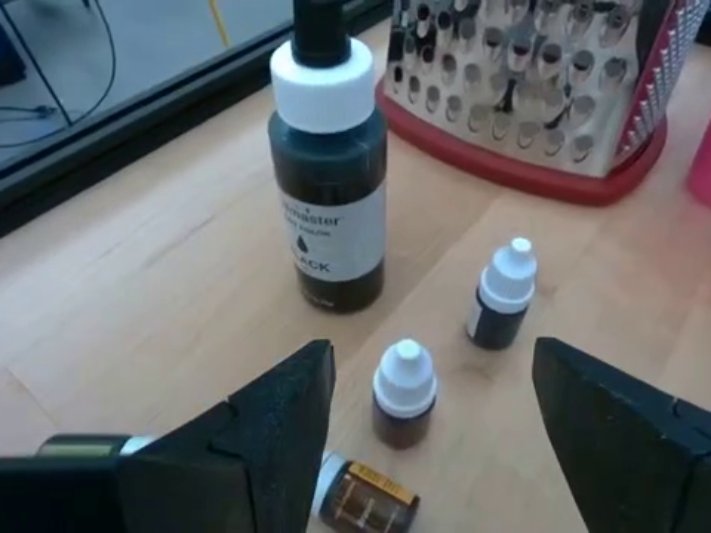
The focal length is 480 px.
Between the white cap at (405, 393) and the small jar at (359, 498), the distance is 3.1cm.
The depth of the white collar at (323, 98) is 12.1cm.
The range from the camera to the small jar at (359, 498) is 12.7cm.
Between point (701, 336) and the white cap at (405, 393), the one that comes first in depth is the white cap at (405, 393).
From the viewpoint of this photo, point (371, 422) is 15.8cm away.
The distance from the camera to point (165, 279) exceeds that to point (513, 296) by 5.1cm.
